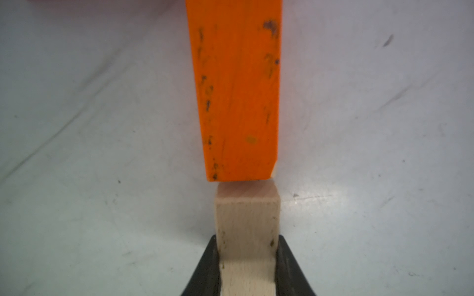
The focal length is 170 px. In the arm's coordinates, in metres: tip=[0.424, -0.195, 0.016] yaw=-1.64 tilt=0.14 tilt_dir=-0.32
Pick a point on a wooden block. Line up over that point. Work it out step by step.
Wooden block: at (255, 247)
Going straight down, the gripper lands at: (245, 242)
Error right in the image: about 0.005 m
Error up in the image: about 0.017 m, ignoring height (the point only appears below the landing spot because of the viewpoint)
Image right, in the arm's axes = (cos(yaw), sin(yaw)) = (cos(-1.64), sin(-1.64)) = (-0.069, -0.998)
Image up, in the arm's axes = (-sin(yaw), cos(yaw)) = (0.998, -0.069)
Move = error right * image right + error up * image up = 0.005 * (-0.069, -0.998) + 0.017 * (0.998, -0.069) = (0.017, -0.006) m
Goal = tip + move = (0.424, -0.195) + (0.017, -0.006) = (0.441, -0.201) m
Length of the move = sqrt(0.017^2 + (-0.006)^2) = 0.018 m
Lined up to begin with (within 0.02 m)? 0.018 < 0.02, so yes
